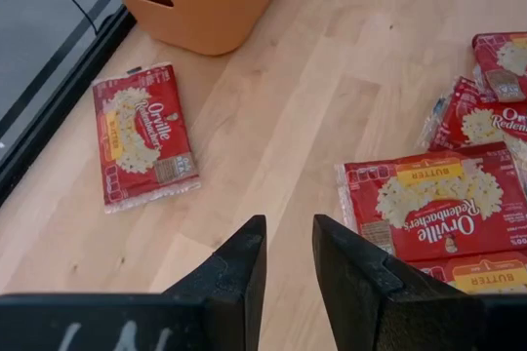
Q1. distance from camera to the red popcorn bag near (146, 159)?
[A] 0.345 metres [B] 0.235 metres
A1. A

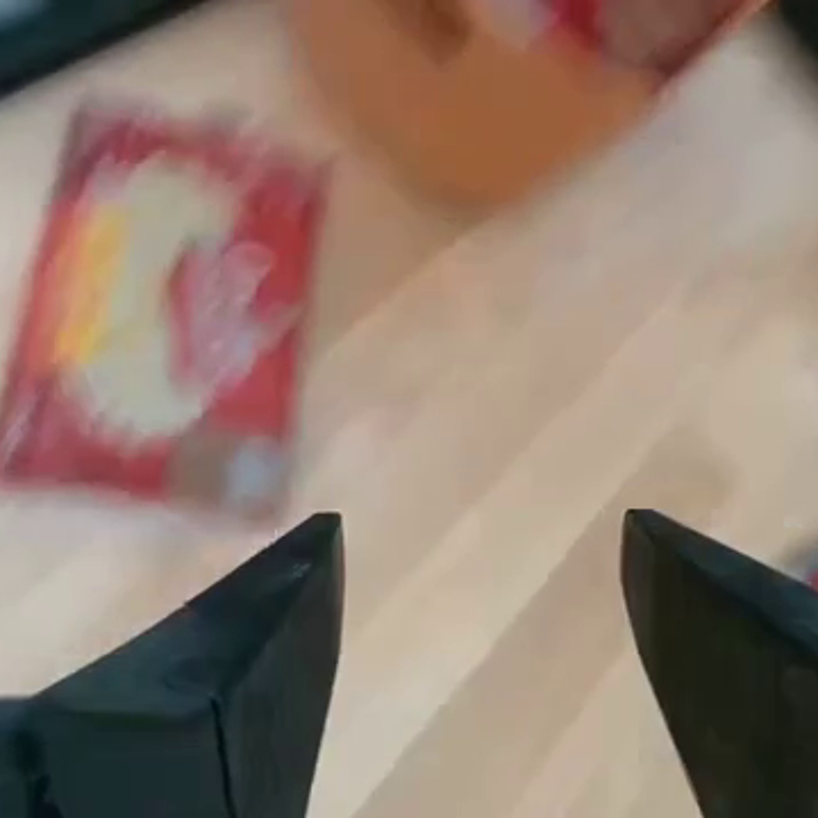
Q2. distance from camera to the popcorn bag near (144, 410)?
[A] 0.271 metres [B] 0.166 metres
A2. A

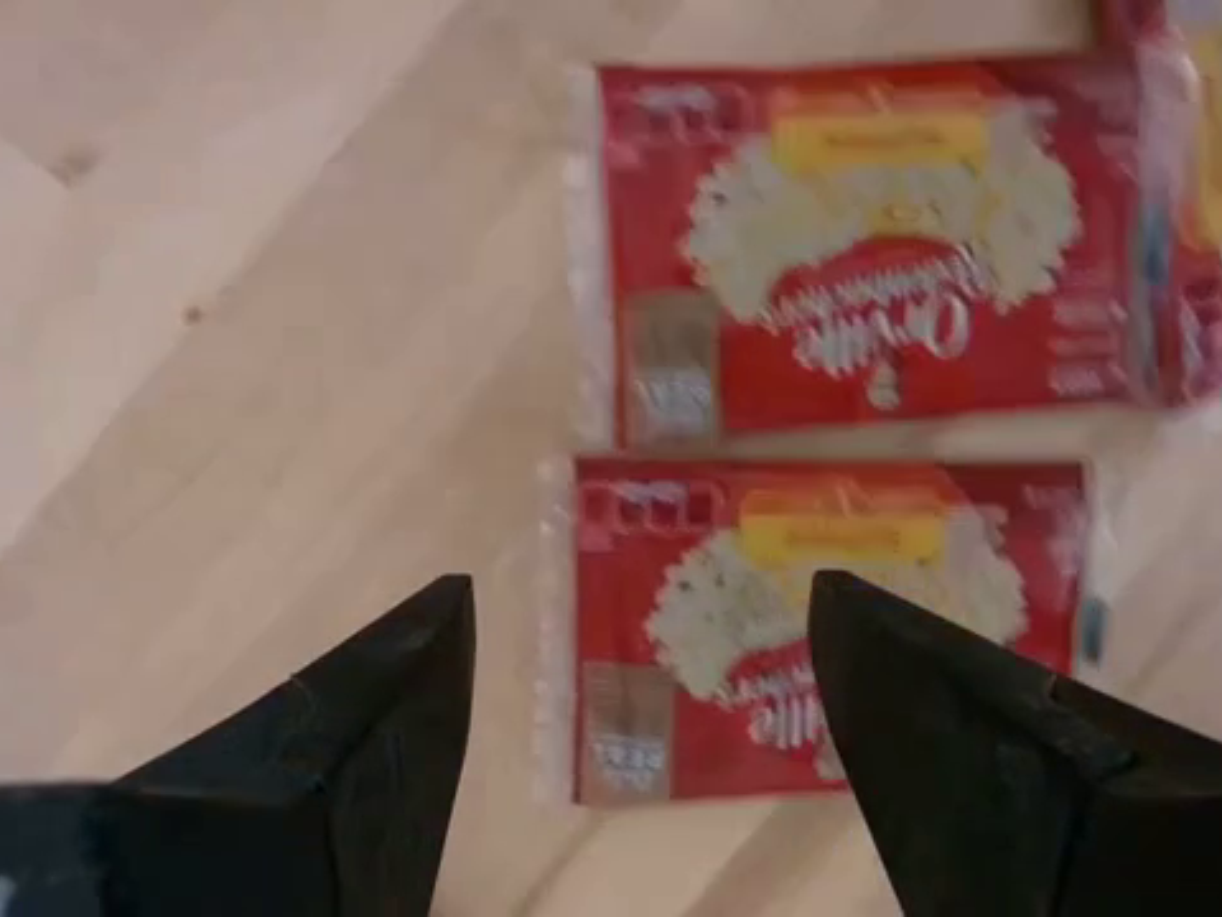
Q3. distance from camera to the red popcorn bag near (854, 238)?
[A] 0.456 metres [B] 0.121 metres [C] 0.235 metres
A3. C

